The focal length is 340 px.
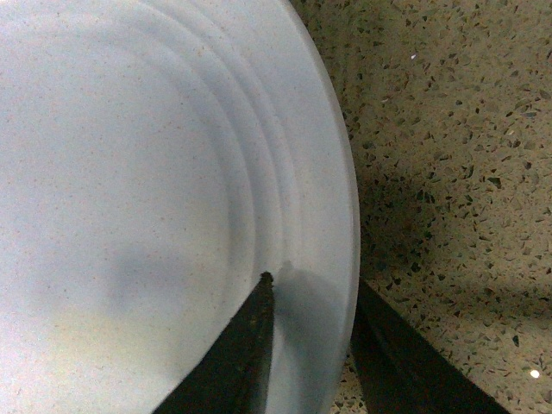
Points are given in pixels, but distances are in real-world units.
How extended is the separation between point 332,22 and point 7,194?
0.13m

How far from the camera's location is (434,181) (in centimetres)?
10.5

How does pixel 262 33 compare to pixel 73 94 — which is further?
pixel 73 94

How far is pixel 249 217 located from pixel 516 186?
80mm

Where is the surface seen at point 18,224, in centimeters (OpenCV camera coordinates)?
(-9.2, 0.5, 12.1)

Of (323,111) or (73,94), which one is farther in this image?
(73,94)

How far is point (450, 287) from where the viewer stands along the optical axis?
10.3 centimetres

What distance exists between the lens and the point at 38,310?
0.12 m

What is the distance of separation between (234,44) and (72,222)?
3.17 inches

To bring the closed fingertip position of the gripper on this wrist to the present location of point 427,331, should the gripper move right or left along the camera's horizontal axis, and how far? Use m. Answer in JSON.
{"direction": "right", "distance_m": 0.038}

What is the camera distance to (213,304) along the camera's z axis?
10.9 centimetres

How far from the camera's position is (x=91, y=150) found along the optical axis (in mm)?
112

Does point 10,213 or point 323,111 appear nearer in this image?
point 323,111

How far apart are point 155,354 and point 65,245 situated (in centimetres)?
4.9

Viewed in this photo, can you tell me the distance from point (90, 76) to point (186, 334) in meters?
0.09

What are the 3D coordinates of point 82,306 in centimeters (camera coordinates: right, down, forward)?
(-6.7, 3.3, 11.7)

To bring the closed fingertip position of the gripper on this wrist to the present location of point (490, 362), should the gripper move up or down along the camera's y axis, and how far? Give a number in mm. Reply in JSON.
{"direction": "down", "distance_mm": 22}

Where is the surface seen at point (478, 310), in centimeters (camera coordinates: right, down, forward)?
(6.0, 2.9, 10.1)

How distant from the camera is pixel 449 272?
0.337 ft

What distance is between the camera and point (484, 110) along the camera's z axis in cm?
10.4

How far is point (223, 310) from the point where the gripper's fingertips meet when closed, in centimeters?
2.7

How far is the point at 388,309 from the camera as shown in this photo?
84 mm

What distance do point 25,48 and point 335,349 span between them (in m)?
0.14

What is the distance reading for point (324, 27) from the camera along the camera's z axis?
0.11 m

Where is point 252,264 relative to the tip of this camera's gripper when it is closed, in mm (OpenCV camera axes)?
(-15, -6, 5)
